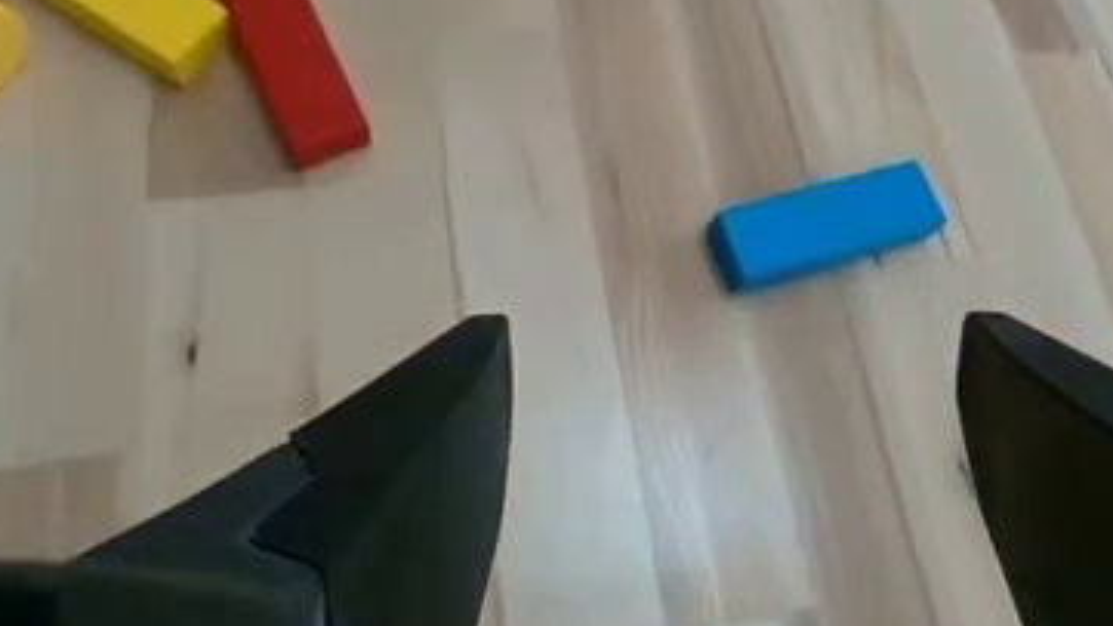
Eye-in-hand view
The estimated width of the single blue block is 1.1 inches.
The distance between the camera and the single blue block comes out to 12.6 inches.
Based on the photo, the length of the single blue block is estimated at 3.1 inches.
